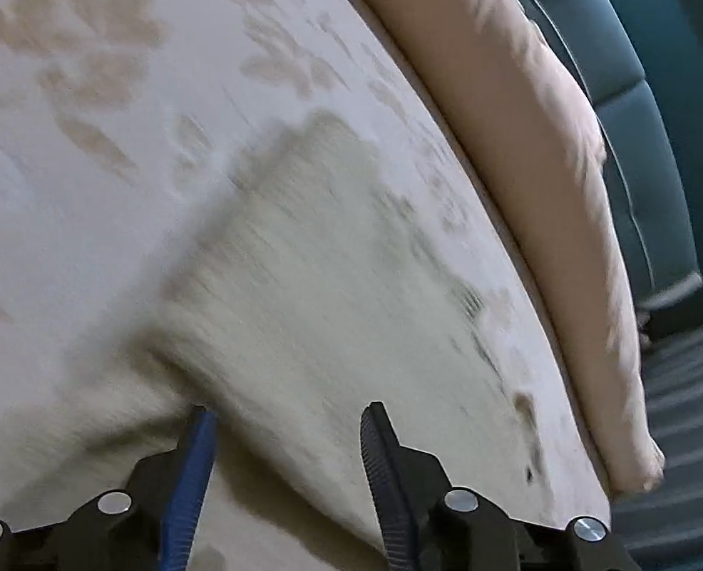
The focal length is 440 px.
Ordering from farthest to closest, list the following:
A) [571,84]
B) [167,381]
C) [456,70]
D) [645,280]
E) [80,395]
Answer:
1. [645,280]
2. [571,84]
3. [456,70]
4. [167,381]
5. [80,395]

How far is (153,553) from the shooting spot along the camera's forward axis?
0.193 feet

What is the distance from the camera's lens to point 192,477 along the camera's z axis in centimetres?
8.4

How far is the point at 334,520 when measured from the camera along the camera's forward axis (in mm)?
153

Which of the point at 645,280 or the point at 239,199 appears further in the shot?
the point at 645,280

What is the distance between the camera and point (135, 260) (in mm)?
132

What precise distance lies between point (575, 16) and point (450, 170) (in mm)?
1190

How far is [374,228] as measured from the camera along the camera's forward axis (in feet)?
0.821

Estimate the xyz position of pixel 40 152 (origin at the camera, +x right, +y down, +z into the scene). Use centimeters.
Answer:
(-9.8, -4.5, 11.1)

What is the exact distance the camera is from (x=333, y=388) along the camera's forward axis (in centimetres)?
17.5

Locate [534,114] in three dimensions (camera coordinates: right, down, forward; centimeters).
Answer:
(26.2, -23.8, 54.9)

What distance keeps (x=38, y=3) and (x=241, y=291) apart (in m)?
0.151

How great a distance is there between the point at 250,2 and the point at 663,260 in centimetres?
184.3

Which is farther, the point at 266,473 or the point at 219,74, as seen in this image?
the point at 219,74

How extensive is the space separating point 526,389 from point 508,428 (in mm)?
130

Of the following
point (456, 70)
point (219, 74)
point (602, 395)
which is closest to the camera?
point (219, 74)

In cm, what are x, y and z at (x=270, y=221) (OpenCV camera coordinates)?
(-3.3, -2.7, 18.2)

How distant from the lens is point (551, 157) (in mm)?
574

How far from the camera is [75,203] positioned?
11.9 centimetres

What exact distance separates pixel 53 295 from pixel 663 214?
1.887 m

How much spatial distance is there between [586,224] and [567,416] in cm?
31.0

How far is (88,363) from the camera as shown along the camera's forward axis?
0.108 meters

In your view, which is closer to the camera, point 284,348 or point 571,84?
point 284,348
